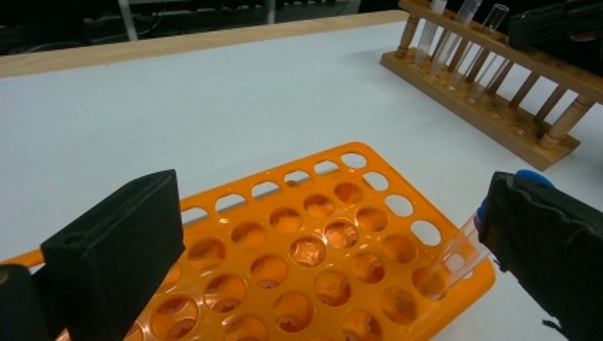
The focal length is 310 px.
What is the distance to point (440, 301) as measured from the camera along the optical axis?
0.148 meters

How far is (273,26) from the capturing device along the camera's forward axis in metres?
0.537

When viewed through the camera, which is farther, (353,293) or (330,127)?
(330,127)

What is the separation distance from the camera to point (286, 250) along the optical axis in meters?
0.158

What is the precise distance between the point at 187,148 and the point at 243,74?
0.142 metres

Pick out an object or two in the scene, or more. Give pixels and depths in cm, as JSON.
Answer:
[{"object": "orange rack", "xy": [313, 256], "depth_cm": 16.3}]

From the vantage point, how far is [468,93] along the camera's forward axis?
14.74 inches

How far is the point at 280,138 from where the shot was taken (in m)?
0.298

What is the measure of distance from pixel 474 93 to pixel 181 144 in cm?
33.8

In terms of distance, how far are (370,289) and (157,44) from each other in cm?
44.9

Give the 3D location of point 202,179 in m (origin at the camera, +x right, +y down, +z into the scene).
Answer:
(-0.080, 0.007, 0.251)

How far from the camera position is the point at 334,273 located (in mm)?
155

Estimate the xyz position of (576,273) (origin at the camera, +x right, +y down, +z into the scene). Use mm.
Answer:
(55, 20, 61)

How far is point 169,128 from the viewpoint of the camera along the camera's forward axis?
0.290m

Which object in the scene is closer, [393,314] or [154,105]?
[393,314]

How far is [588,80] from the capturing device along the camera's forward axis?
0.266 m

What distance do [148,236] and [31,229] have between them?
0.641 ft

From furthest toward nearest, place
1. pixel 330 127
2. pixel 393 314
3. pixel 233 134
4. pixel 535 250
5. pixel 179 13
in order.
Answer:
1. pixel 179 13
2. pixel 330 127
3. pixel 233 134
4. pixel 393 314
5. pixel 535 250
